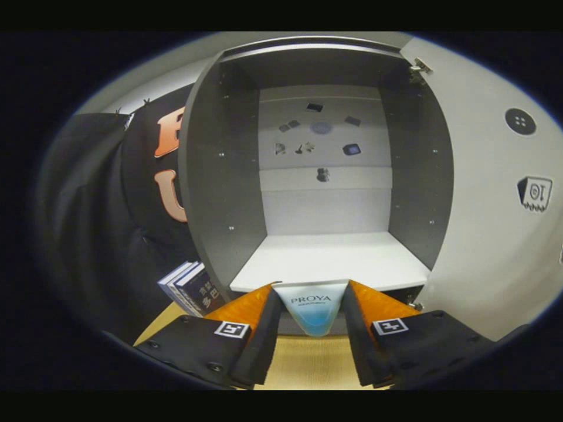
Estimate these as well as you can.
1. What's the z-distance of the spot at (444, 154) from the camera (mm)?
209
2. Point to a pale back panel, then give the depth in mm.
(323, 199), 511 mm
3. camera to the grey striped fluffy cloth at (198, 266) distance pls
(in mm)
Not in frame
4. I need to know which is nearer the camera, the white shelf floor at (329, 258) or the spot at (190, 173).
spot at (190, 173)
